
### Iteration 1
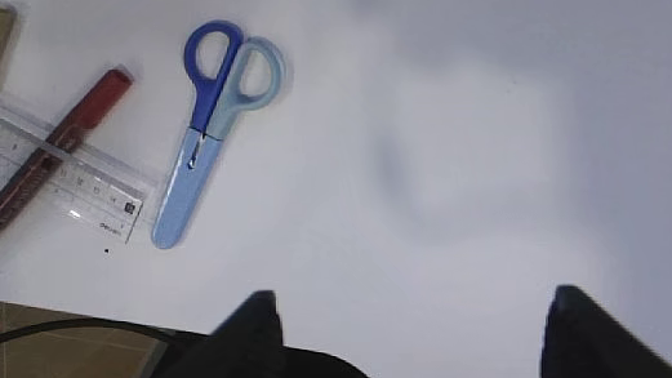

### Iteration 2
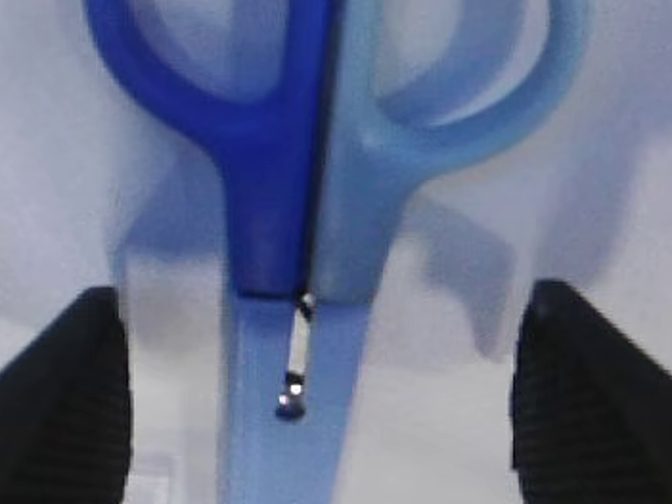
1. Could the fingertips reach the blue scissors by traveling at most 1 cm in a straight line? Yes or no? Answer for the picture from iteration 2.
no
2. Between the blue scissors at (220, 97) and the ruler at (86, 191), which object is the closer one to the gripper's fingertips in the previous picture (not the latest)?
the blue scissors
